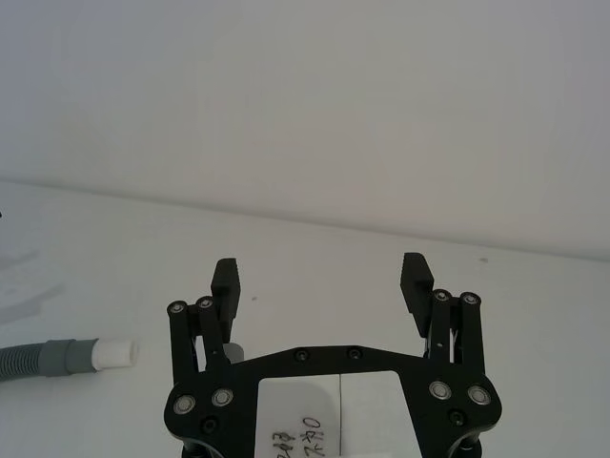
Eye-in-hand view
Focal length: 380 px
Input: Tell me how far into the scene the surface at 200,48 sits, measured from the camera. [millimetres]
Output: 394 mm.
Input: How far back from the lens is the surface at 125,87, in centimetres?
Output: 43.1 cm.
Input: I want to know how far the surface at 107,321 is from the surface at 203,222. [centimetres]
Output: 17.3 cm.
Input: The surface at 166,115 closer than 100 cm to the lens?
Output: Yes.
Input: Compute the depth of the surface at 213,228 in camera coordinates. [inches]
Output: 18.3 in.
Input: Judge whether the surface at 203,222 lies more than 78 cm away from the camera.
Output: No.
